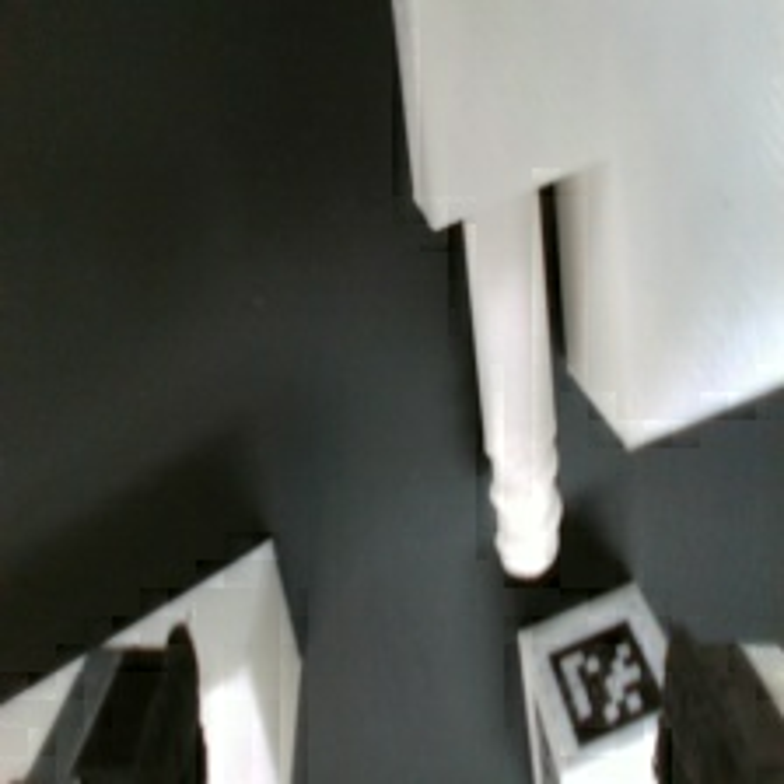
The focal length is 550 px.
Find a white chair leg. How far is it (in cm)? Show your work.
Position in the image: (509, 288)
Edges: (481, 390), (551, 385)
Apparent span = sqrt((551 - 481)**2 + (390 - 385)**2) = 70 px
Real span ~ 1.4 cm
Depth = focal length * real span / apparent span = 550 * 1.4 / 70 = 11.0 cm
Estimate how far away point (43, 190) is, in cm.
11.6
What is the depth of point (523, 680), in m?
0.14
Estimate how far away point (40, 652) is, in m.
0.13
